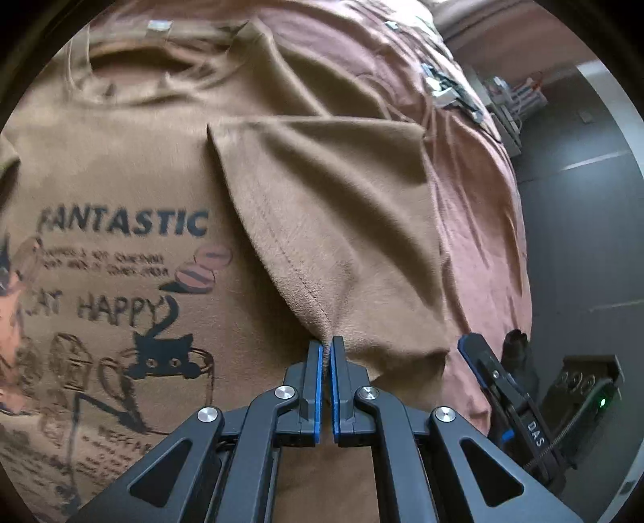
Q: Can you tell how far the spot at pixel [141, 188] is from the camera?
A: 0.103 m
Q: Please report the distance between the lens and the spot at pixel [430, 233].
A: 0.176 m
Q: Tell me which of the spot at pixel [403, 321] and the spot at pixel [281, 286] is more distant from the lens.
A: the spot at pixel [403, 321]
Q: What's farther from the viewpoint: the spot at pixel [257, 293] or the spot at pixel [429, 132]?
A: the spot at pixel [429, 132]
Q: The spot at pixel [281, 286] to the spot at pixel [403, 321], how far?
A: 0.084 m
